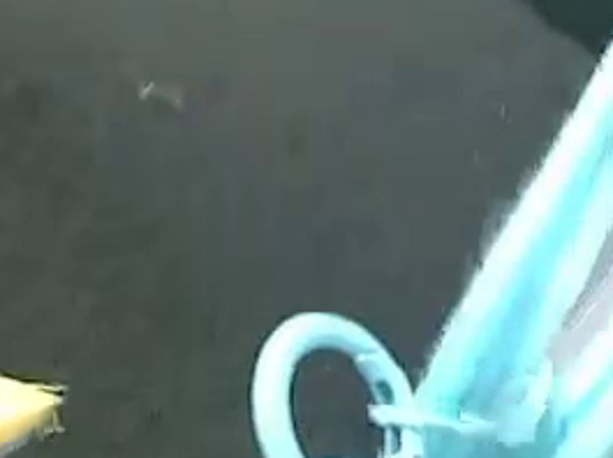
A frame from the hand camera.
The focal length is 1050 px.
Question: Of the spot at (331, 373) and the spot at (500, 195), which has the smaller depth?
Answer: the spot at (331, 373)

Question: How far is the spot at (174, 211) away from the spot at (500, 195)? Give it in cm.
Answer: 13.2 centimetres

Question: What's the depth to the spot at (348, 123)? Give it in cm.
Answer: 44.5 centimetres

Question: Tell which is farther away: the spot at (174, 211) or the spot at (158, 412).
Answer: the spot at (174, 211)

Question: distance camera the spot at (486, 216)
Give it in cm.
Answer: 42.1 centimetres

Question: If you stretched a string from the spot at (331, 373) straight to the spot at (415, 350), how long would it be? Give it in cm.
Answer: 3.3 centimetres

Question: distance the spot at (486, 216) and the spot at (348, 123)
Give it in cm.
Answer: 7.1 centimetres

